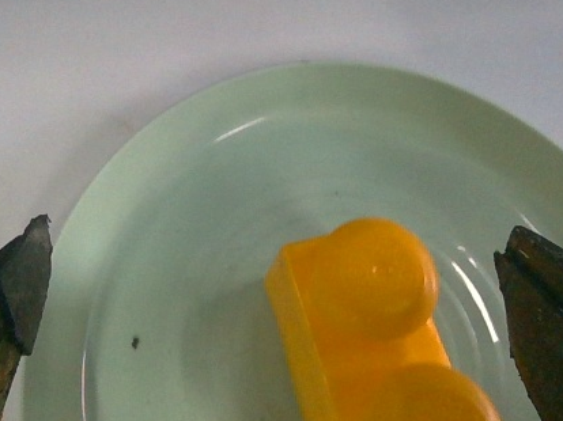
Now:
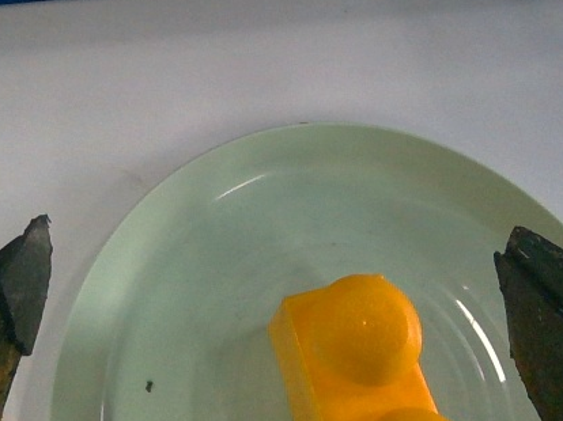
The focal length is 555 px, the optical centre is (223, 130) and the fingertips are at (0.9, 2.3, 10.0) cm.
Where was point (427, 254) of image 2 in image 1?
[436, 203]
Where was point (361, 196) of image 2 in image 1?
[365, 141]
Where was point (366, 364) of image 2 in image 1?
[375, 315]
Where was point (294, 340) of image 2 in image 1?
[294, 291]
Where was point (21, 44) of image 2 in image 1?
out of view
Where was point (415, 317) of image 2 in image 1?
[429, 263]
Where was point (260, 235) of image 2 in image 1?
[256, 182]
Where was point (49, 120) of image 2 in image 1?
[29, 61]
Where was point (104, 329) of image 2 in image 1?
[85, 283]
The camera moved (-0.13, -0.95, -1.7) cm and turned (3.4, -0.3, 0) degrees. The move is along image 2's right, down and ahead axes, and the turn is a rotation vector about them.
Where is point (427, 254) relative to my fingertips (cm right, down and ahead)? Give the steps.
In image 1: (436, 203)
Lens distortion: small
Corrected for the turn = (436, 203) rotated by (-3.4, 0.3, 0) degrees = (441, 237)
Disparity in y = 237 - 254 = -17 px
Pixels from centre = 237 - 130 = 107 px
Depth = (focal length * move down - pixels from centre * move ahead) / disparity = (555 * (-0.95) - 107 * (-1.7)) / (-17) = (-527.25 - (-181.9)) / (-17) = -345.35 / (-17) = 20.3 cm
Right of the camera = (x - centre x) * depth / focal length = (427 - 223) * 20.3 / 555 = 7.5 cm
Down from the camera = (y - centre y) * depth / focal length = (254 - 130) * 20.3 / 555 = 4.5 cm
From the fingertips = (right, down, depth) - fingertips = (7.5, 4.5, 20.3) - (0.9, 2.3, 10.0) = (6.6, 2.2, 10.3) cm
Is that point where the fingertips would close? no
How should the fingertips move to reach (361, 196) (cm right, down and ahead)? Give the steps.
In image 1: (365, 141)
Lens distortion: small
Corrected for the turn = (365, 141) rotated by (-3.4, 0.3, 0) degrees = (369, 174)
Disparity in y = 174 - 196 = -22 px
Pixels from centre = 174 - 130 = 44 px
Depth = (focal length * move down - pixels from centre * move ahead) / disparity = (555 * (-0.95) - 44 * (-1.7)) / (-22) = (-527.25 - (-74.8)) / (-22) = -452.45 / (-22) = 20.6 cm
Right of the camera = (x - centre x) * depth / focal length = (361 - 223) * 20.6 / 555 = 5.1 cm
Down from the camera = (y - centre y) * depth / focal length = (196 - 130) * 20.6 / 555 = 2.4 cm
From the fingertips = (right, down, depth) - fingertips = (5.1, 2.4, 20.6) - (0.9, 2.3, 10.0) = (4.2, 0.1, 10.6) cm
Is that point where the fingertips would close? no
